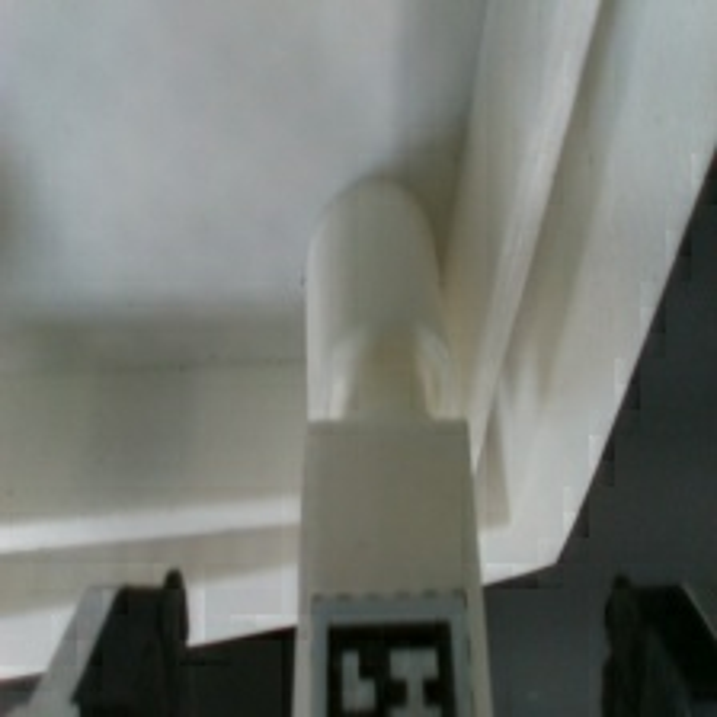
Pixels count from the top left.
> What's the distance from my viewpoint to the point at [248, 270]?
12.4 centimeters
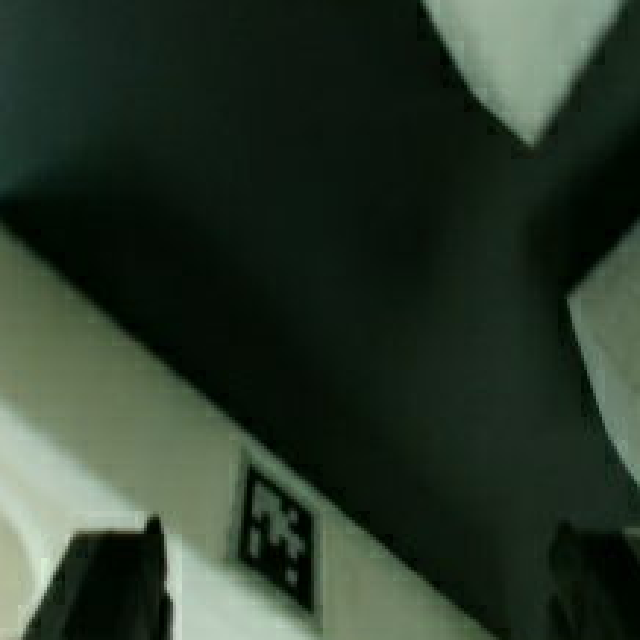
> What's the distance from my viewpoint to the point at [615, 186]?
11.3 centimeters
